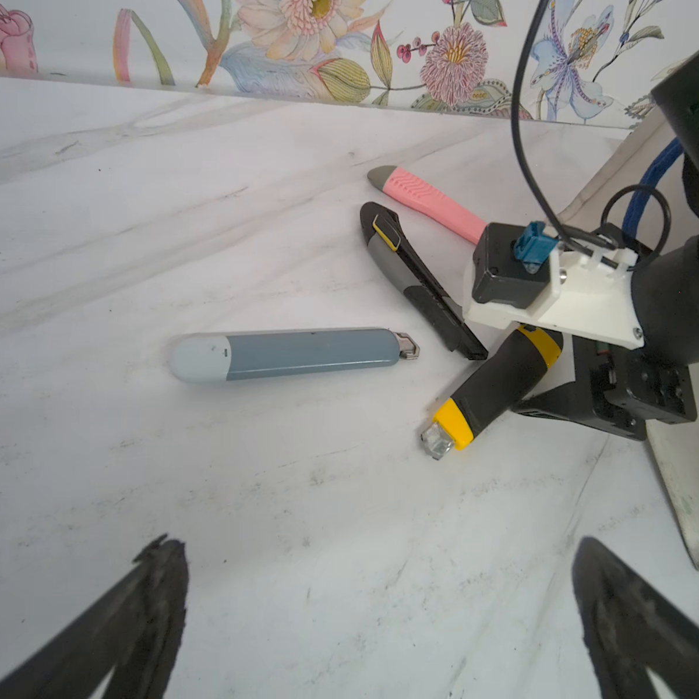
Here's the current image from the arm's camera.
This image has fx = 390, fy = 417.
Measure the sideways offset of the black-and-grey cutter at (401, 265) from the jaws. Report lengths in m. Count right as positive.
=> +0.015
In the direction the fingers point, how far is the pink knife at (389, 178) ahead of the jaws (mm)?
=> 329
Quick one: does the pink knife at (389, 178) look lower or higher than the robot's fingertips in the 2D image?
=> higher
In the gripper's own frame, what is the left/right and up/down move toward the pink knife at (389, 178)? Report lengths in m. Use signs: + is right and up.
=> +0.007, +0.049
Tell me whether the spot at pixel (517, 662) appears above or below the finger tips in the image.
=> below
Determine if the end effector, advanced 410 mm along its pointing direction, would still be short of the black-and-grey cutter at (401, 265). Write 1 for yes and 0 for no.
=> 0
